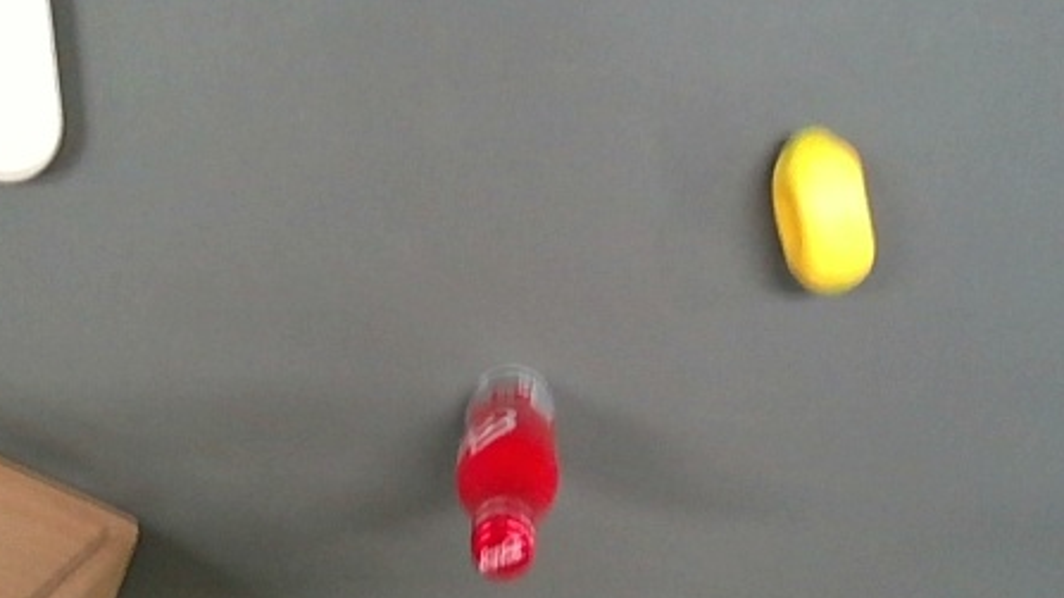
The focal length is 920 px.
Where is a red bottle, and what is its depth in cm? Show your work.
Location: (505, 465)
Edge pixels: (458, 472), (558, 472)
Apparent size = 558 - 458 = 100 px
Actual size ≈ 5.0 cm
Distance from the camera = focal length · actual size / apparent size = 920 · 5.0 / 100 = 46.0 cm
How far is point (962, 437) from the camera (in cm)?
56.6
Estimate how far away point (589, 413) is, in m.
0.561
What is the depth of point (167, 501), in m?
0.581
